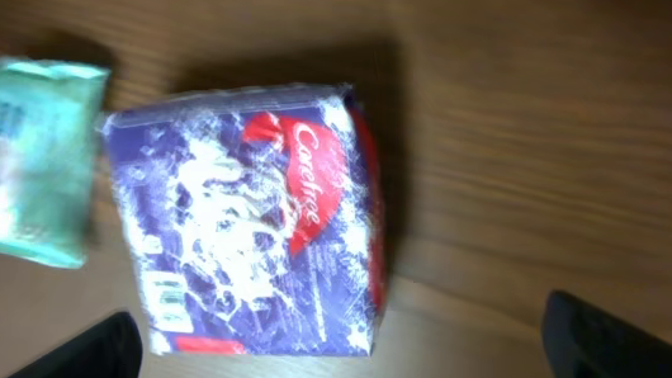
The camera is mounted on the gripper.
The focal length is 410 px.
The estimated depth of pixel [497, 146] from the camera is 21 cm.
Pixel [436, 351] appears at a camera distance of 25 cm.
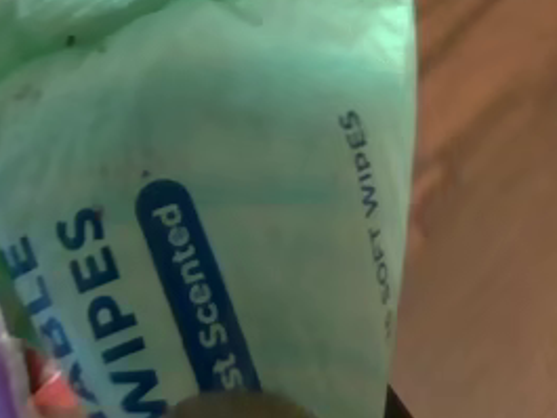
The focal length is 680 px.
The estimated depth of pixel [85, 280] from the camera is 7 cm.
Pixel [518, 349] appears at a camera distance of 25 cm.
